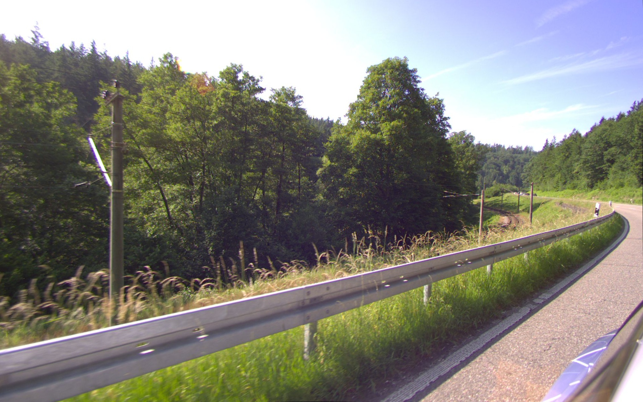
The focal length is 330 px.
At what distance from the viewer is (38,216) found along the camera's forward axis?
20.7m

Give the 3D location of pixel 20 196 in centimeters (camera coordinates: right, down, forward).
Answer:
(-1997, -7, 2241)

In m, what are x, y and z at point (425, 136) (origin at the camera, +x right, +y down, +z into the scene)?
(13.03, -7.04, 40.07)

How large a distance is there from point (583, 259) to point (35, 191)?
26.6m

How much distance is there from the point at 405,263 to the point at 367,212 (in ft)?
51.5

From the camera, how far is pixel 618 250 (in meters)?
9.85

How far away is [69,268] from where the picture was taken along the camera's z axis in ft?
73.5

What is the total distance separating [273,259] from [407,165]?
1909 cm

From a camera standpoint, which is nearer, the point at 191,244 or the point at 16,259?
the point at 16,259

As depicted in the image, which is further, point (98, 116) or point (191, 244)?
point (191, 244)

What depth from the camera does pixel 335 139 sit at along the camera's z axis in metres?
43.8

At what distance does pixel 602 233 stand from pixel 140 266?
79.3ft

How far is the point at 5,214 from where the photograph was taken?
21.7m

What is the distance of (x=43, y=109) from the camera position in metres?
25.9

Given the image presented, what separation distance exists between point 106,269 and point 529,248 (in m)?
24.4

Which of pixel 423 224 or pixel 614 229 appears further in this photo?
pixel 423 224

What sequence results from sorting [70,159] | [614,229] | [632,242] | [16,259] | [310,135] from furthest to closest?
[310,135], [70,159], [16,259], [614,229], [632,242]

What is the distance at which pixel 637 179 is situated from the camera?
3062 inches

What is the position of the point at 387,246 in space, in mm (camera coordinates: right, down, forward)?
(8662, 5839, 40849)

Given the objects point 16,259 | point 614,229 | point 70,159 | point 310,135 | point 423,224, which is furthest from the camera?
point 310,135

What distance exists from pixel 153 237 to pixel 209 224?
5.65 metres

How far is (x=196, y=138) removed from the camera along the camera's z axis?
32.7 m

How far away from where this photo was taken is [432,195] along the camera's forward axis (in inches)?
1785
